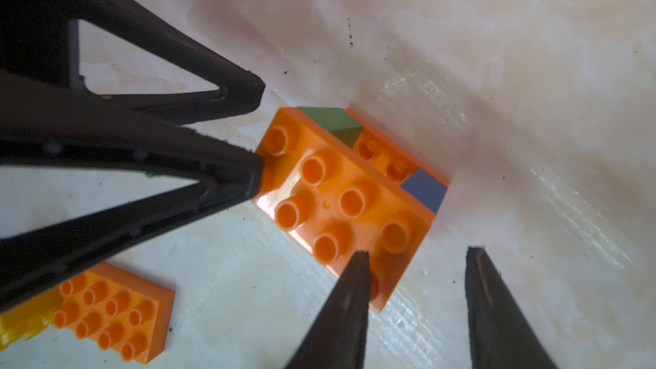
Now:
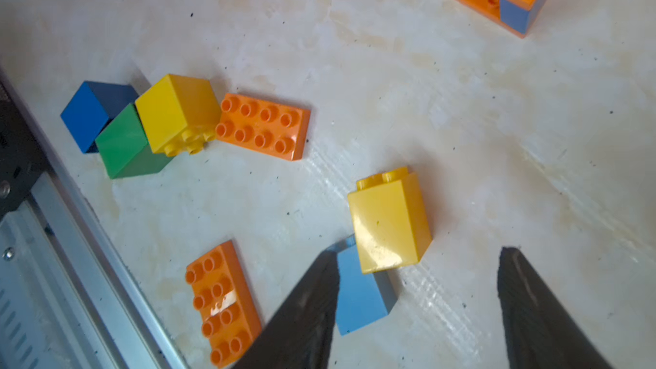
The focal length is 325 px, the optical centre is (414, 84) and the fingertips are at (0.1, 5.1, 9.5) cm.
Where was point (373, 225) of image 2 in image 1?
out of view
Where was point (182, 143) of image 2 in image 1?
[2, 346]
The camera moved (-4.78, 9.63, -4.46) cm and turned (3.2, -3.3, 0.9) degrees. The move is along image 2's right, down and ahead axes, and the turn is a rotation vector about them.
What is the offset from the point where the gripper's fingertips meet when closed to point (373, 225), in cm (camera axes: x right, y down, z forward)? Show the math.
Match in image 1: out of view, so can't triangulate
Estimated depth: about 17.1 cm
Right of the camera: about -2.2 cm
Down from the camera: about 6.9 cm
From the fingertips = (right, down, depth) - fingertips = (-2.2, 6.9, 17.1) - (0.1, 5.1, 9.5) = (-2.3, 1.8, 7.6) cm
Between the fingers? no
